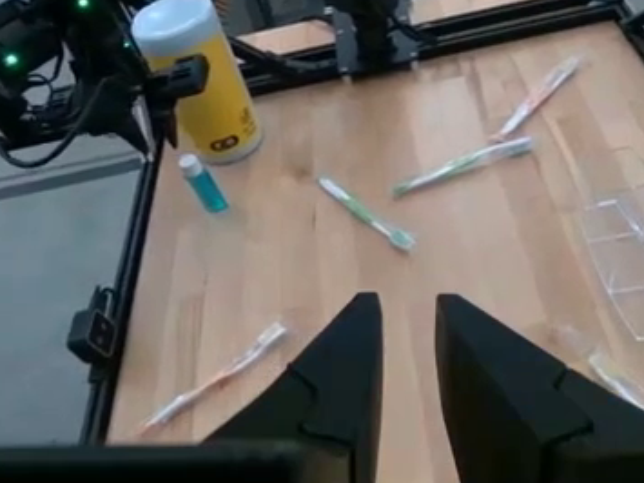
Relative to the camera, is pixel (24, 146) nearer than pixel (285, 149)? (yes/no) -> No.
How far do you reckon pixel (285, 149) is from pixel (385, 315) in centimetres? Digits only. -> 32.2
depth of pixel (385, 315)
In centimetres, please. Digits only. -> 63.8
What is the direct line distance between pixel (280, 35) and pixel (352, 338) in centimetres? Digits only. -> 103.0
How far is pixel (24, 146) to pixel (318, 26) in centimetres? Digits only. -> 53.1
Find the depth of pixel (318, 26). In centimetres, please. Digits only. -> 102.6
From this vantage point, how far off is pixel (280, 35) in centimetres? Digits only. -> 103.8
